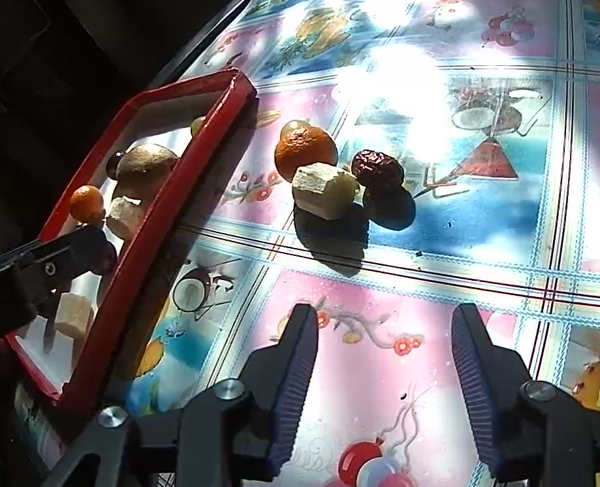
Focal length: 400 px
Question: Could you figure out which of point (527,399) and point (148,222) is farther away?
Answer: point (148,222)

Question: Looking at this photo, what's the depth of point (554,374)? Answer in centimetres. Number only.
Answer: 12.3

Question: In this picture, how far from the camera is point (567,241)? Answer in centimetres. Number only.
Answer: 14.6

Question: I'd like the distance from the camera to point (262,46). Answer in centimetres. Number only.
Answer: 40.5

